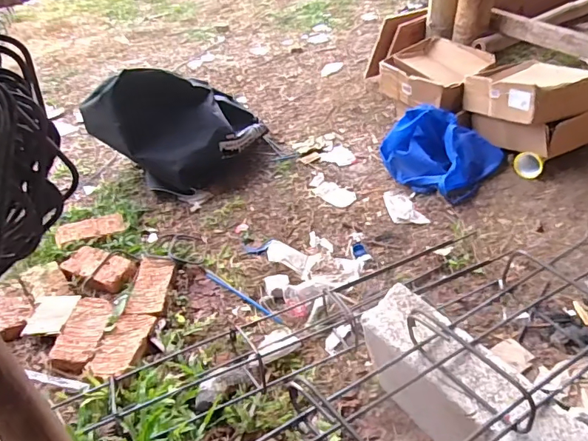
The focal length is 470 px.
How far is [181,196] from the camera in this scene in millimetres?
1359

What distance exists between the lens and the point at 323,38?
2221 mm

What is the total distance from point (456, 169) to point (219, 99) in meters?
0.70

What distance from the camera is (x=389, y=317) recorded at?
0.77 m

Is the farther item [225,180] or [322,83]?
[322,83]

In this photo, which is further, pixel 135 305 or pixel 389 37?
pixel 389 37

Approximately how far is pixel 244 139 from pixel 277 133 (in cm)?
26.1

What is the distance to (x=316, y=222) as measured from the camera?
125.6cm

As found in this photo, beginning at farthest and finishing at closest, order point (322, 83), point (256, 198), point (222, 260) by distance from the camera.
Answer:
1. point (322, 83)
2. point (256, 198)
3. point (222, 260)

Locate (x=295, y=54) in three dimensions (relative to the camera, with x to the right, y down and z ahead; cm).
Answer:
(0.7, -73.8, 209.5)

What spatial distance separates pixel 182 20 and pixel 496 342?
2.32 metres

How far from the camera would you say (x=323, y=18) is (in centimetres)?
246.3

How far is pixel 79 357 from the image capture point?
916mm

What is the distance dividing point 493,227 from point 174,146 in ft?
2.81

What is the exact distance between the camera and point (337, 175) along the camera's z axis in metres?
1.39

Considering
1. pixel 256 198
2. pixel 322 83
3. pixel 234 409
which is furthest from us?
pixel 322 83

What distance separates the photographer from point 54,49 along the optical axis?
2.46m

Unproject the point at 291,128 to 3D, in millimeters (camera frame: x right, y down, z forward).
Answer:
(-10, -316, 1618)

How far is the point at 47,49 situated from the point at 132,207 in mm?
1706

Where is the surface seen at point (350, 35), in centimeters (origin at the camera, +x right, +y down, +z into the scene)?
(26.5, -86.8, 221.8)

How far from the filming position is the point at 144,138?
4.089ft

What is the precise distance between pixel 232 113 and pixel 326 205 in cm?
39.1

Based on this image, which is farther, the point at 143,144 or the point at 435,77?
the point at 435,77
